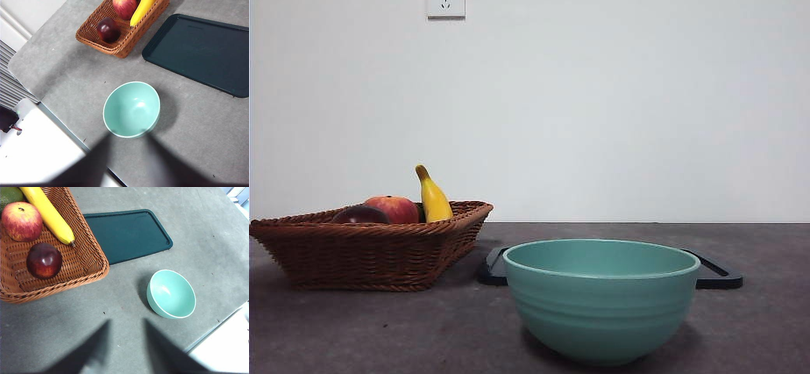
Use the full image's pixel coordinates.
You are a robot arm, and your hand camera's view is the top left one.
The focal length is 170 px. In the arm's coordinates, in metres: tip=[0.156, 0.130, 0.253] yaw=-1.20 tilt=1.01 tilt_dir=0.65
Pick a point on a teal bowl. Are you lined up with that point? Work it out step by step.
Teal bowl: pixel (131, 109)
Going straight down, the gripper lands at: (180, 179)
Error right in the image: about -0.083 m
Error up in the image: about 0.141 m
Image right, in the arm's axes = (cos(yaw), sin(yaw)) = (cos(-1.20), sin(-1.20)) = (0.362, -0.932)
Image up, in the arm's axes = (-sin(yaw), cos(yaw)) = (0.932, 0.362)
Move = error right * image right + error up * image up = -0.083 * (0.362, -0.932) + 0.141 * (0.932, 0.362) = (0.101, 0.128) m
Goal = tip + move = (0.156, 0.130) + (0.101, 0.128) = (0.257, 0.258) m
Length of the move = sqrt(0.101^2 + 0.128^2) = 0.163 m
Lined up (within 0.02 m)? 0.163 >= 0.02, so no
